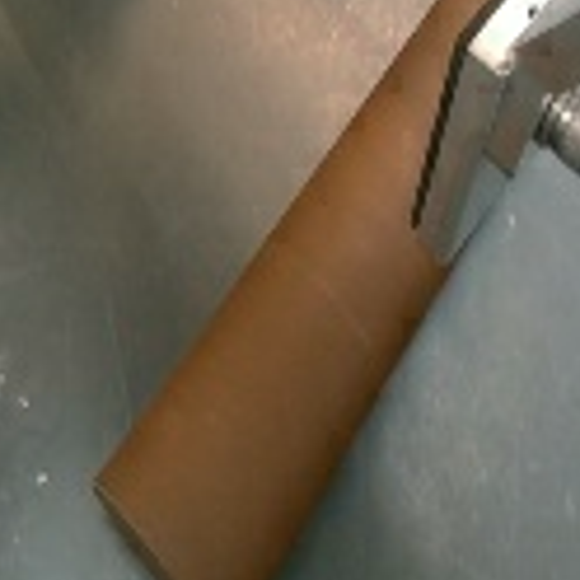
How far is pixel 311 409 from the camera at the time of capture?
0.473 ft

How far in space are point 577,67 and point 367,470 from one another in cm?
8.5

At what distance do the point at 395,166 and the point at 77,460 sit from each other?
8.4 centimetres

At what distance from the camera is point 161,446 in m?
0.137

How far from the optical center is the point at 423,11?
8.23 inches

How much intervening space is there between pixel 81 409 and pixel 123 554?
2.5cm

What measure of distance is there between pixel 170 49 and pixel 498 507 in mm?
119

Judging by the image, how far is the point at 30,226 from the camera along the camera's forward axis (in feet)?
0.572

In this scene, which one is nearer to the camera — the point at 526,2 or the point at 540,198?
the point at 526,2

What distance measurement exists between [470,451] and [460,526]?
1.3cm

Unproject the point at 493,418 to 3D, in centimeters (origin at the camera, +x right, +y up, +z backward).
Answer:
(4.5, -2.1, -17.0)

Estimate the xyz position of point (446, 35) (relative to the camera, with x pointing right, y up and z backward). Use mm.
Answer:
(38, 47, -177)

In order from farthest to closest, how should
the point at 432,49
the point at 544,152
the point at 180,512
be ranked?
the point at 544,152, the point at 432,49, the point at 180,512

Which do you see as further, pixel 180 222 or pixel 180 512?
pixel 180 222

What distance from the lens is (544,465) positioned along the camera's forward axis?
0.549ft

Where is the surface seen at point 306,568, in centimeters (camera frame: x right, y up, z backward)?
(0.3, -4.2, -15.5)

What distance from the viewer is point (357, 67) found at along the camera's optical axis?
20.0 centimetres

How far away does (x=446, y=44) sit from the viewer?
17.6cm

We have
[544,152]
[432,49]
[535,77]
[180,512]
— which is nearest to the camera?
[535,77]

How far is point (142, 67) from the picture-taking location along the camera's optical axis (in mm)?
193

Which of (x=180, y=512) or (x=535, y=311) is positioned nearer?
(x=180, y=512)

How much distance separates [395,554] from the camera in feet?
0.519
